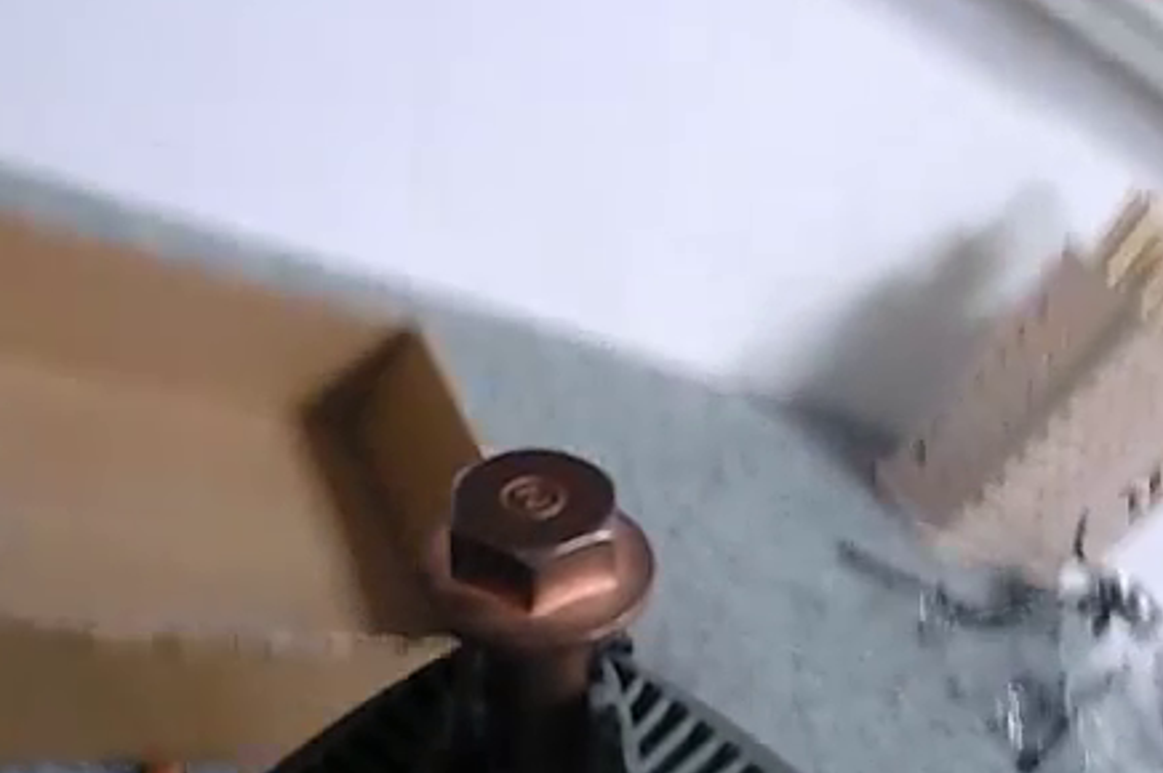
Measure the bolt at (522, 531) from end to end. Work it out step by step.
True size ≈ 1.6 cm
Opposite edges: (449, 531), (617, 531)
Apparent size = 617 − 449 = 168 px
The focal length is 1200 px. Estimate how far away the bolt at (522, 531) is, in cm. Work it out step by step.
Distance = focal length × true size ÷ apparent size = 1200 × 1.6 ÷ 168 = 11.4 cm
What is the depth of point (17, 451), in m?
0.334
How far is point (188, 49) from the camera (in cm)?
43.8
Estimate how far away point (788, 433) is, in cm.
64.0
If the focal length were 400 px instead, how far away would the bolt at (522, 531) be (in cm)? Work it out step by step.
Distance = focal length × true size ÷ apparent size = 400 × 1.6 ÷ 168 = 3.8 cm
